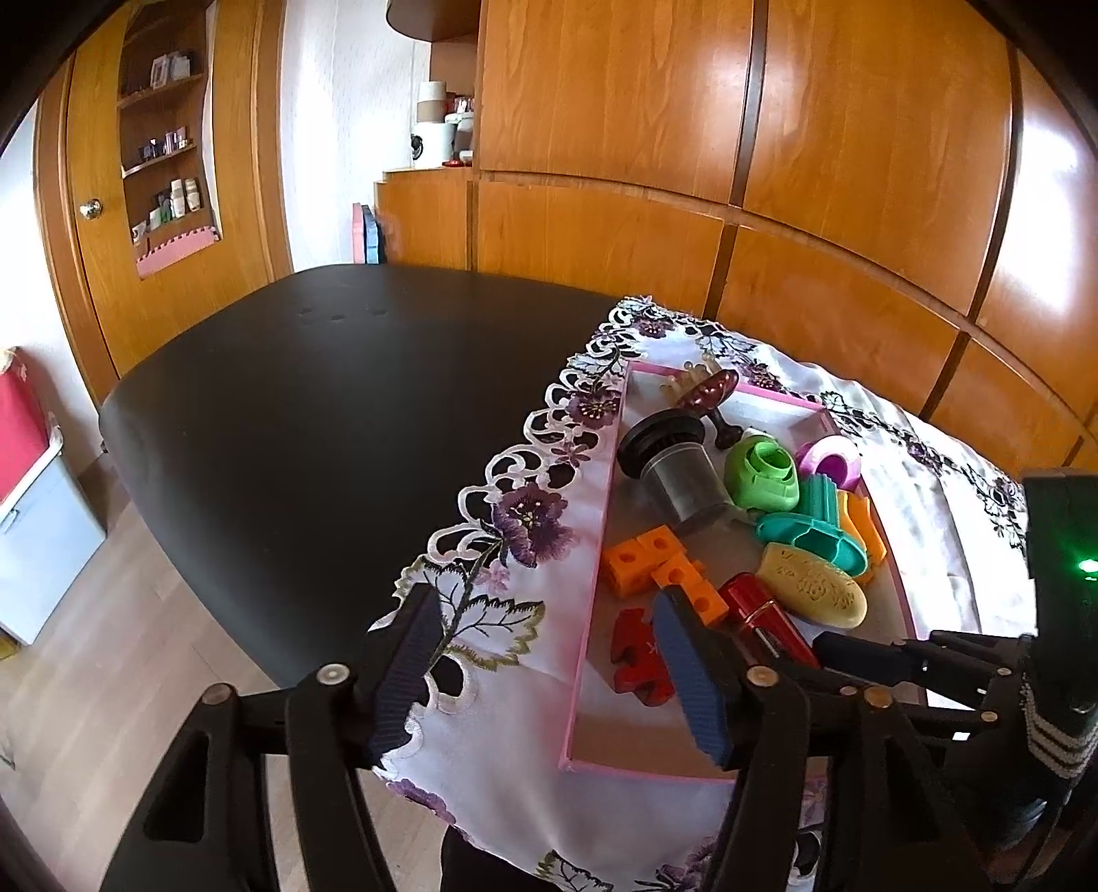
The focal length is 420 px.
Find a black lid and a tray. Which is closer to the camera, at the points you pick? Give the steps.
Black lid: pixel (665, 429), depth ≈ 23.6 cm
Tray: pixel (619, 735), depth ≈ 15.8 cm
Comparison: 15.8 < 23.6
Closer to the camera: tray
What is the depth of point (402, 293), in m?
0.54
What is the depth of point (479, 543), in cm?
23.6
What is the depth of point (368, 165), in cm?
103.9
